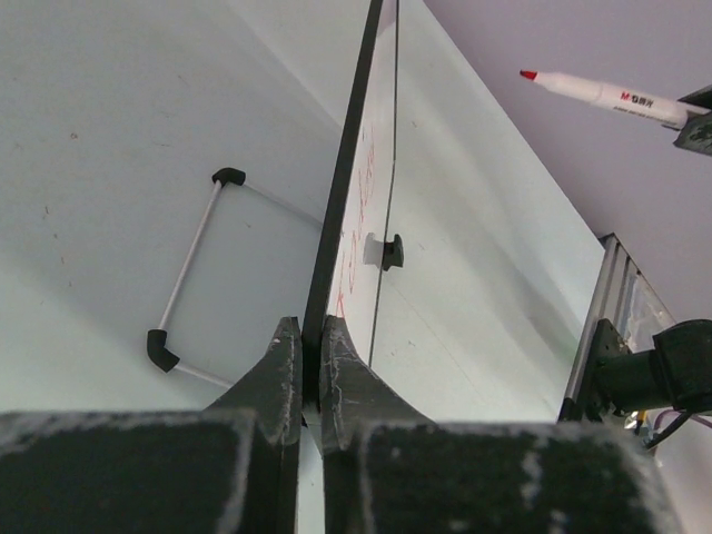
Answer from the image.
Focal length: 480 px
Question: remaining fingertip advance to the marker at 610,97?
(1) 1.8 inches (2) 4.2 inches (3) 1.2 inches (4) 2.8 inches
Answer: 2

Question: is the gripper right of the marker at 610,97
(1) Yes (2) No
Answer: 2

